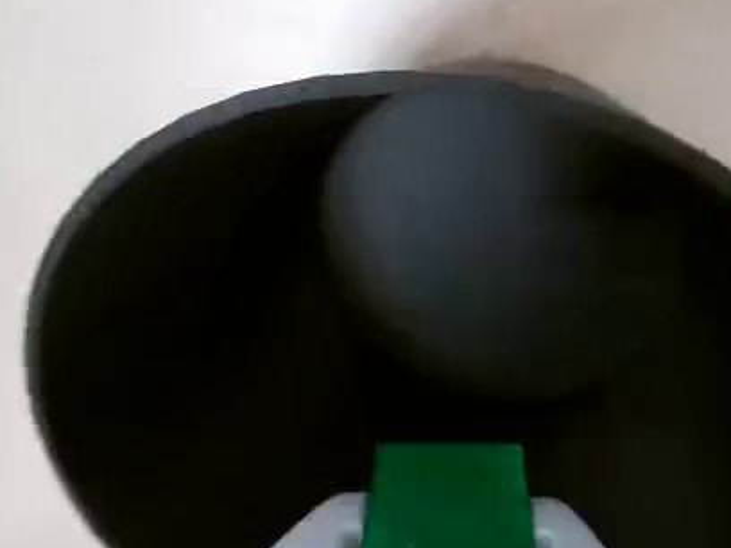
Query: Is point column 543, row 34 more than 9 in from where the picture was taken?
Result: No
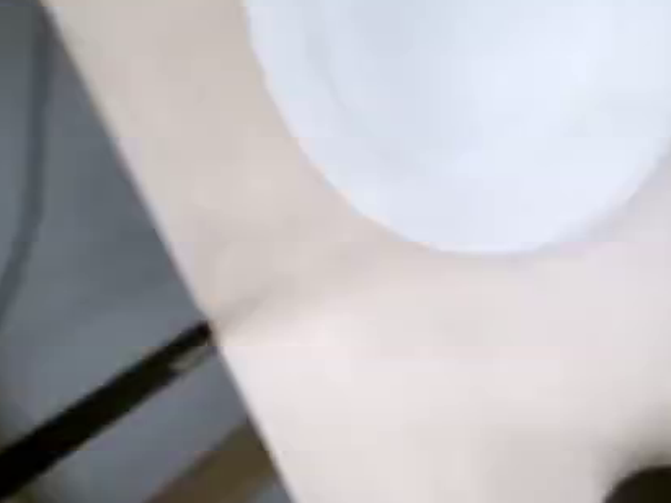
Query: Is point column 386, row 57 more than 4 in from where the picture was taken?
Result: Yes
